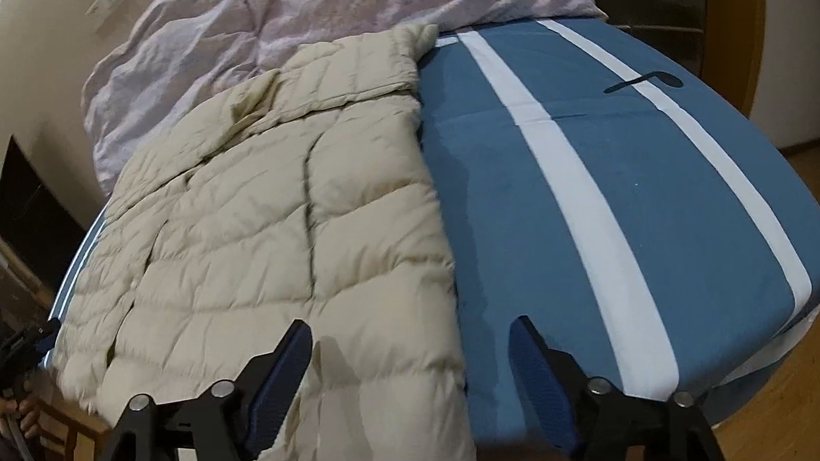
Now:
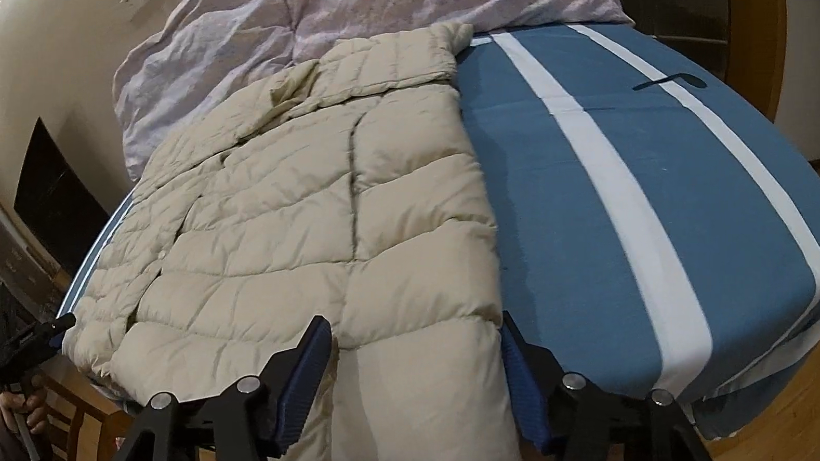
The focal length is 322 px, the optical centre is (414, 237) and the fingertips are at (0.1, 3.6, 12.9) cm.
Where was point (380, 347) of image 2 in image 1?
[339, 395]
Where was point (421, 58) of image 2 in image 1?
[381, 68]
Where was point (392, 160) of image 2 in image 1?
[347, 192]
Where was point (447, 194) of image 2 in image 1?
[401, 232]
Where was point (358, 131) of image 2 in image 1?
[312, 158]
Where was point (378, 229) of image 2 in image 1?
[334, 268]
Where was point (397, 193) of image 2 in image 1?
[352, 228]
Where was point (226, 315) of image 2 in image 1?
[197, 353]
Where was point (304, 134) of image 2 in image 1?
[262, 157]
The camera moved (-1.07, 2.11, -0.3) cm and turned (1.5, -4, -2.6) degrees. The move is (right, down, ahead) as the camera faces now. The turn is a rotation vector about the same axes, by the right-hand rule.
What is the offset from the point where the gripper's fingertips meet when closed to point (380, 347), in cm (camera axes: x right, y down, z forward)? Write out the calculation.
Same point in image 1: (339, 395)
Lens distortion: too large to triangulate
Estimated depth ≈ 11.0 cm
Right of the camera = (x − centre x) × depth / focal length = (380 − 414) × 11.0 / 322 = -1.2 cm
Down from the camera = (y − centre y) × depth / focal length = (347 − 237) × 11.0 / 322 = 3.8 cm
From the fingertips = (right, down, depth) − fingertips = (-1.2, 3.8, 11.0) − (0.1, 3.6, 12.9) = (-1.3, 0.2, -1.9) cm
Would closing now pinch that exact spot? yes
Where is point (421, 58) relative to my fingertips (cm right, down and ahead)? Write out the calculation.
Same point in image 1: (381, 68)
Lens distortion: too large to triangulate
Estimated depth ≈ 26.8 cm
Right of the camera ≈ 0.7 cm
Down from the camera ≈ -16.7 cm
From the fingertips = (right, down, depth) − fingertips = (0.7, -16.7, 26.8) − (0.1, 3.6, 12.9) = (0.6, -20.3, 13.9) cm
Would closing now pinch that exact spot? no
